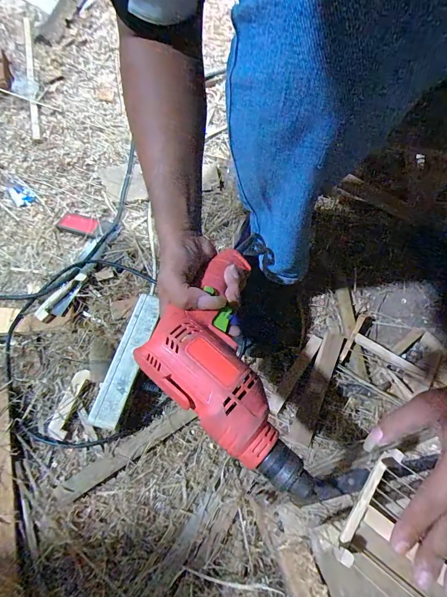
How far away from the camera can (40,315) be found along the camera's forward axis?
0.521 m

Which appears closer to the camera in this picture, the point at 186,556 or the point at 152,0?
the point at 152,0

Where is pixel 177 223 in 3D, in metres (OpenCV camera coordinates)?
(-0.051, -0.083, 0.368)

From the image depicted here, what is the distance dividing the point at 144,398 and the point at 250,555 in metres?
0.243

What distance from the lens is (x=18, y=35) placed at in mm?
798

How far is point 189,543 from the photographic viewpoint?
0.426 metres

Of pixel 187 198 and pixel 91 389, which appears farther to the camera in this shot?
pixel 91 389

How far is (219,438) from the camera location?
0.936 feet

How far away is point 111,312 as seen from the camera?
55.4 cm

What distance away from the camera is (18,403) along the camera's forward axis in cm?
47.1

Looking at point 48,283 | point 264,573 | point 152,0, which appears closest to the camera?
point 152,0

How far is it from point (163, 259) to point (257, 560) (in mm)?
385

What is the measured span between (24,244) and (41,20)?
2.046ft

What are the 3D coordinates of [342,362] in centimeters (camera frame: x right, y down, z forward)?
(18.8, 10.2, 52.8)

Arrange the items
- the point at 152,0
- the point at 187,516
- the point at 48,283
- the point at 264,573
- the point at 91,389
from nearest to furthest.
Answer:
the point at 152,0, the point at 264,573, the point at 187,516, the point at 91,389, the point at 48,283

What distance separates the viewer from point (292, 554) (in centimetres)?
31.9

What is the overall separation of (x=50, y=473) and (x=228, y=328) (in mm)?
325

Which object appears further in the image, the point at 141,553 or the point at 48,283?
the point at 48,283

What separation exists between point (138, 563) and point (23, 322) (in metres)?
0.375

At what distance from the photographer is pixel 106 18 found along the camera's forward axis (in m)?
0.823

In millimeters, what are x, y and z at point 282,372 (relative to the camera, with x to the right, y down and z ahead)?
(93, 116, 523)

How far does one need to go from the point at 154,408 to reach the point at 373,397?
334mm

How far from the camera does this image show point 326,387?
0.500m
